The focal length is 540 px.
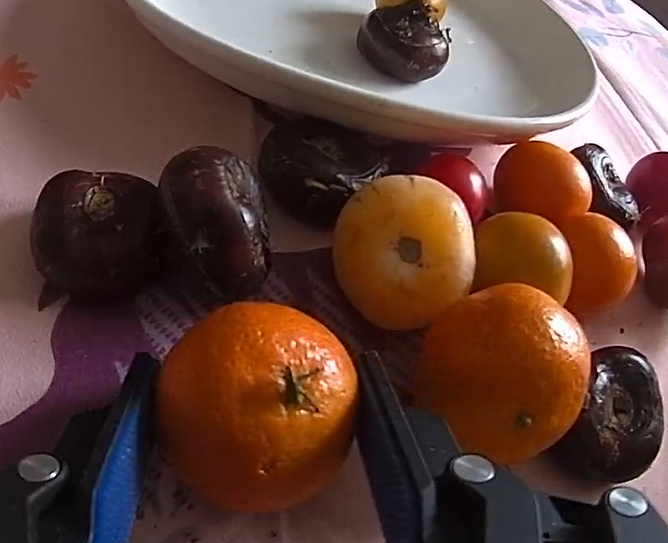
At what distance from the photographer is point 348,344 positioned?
0.503 ft

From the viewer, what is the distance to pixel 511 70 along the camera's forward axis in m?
0.271

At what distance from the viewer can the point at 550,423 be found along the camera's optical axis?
0.117 metres

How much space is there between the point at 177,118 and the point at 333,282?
87 millimetres

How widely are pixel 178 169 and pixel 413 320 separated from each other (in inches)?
2.90

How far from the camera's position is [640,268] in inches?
8.38

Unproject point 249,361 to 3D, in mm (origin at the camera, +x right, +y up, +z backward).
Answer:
(-15, -17, -98)

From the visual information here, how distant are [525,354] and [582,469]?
0.053m

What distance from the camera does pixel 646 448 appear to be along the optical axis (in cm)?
13.6

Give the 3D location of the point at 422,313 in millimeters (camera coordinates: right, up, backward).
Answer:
(24, -11, -142)

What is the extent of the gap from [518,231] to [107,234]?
116 millimetres

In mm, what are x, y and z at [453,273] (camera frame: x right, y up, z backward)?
(32, -1, -141)

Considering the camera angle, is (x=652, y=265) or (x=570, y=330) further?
(x=652, y=265)

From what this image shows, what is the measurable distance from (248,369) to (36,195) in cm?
10.6

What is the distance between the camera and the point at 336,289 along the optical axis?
6.45 inches

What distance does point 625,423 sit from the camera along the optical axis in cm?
13.9

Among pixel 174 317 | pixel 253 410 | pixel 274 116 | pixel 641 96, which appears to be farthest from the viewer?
pixel 641 96

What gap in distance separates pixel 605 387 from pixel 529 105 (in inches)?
5.98

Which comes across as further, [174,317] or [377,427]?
[174,317]

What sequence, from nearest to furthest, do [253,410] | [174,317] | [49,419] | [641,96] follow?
1. [253,410]
2. [49,419]
3. [174,317]
4. [641,96]

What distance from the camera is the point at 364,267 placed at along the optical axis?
5.59 inches

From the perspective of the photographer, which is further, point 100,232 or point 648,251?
point 648,251

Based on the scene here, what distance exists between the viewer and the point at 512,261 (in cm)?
14.9
